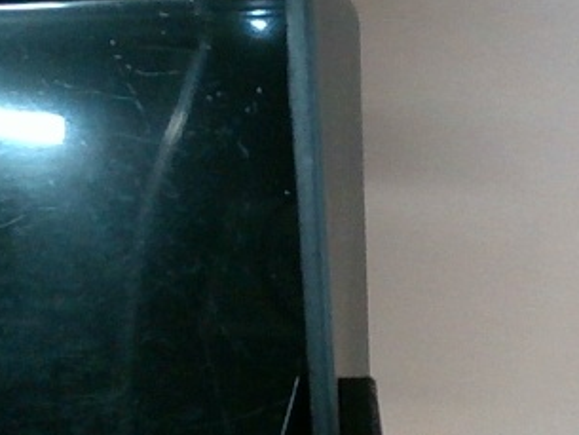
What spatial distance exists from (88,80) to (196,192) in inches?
1.81

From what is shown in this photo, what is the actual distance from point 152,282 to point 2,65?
0.079m

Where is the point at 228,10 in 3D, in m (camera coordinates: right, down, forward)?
(-0.017, -0.059, 0.208)

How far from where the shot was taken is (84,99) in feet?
0.741

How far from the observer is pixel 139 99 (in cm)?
22.2

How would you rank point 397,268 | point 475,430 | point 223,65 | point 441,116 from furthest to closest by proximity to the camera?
point 475,430 > point 397,268 > point 441,116 > point 223,65

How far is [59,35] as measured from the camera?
8.75 inches

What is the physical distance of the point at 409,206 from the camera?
342mm

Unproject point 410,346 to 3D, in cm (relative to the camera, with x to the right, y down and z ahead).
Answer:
(6.2, 6.5, 37.7)

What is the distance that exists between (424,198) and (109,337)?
0.522 ft

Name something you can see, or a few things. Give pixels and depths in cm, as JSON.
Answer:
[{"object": "wall", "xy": [329, 200], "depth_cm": 12.7}]

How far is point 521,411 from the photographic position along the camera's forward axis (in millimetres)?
378

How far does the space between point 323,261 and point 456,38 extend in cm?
20.3

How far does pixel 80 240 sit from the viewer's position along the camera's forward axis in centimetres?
23.7

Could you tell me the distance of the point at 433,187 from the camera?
33.4 cm

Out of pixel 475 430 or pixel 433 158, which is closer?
pixel 433 158

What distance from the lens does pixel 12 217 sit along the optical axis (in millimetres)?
240

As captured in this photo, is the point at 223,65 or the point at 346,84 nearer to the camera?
the point at 346,84
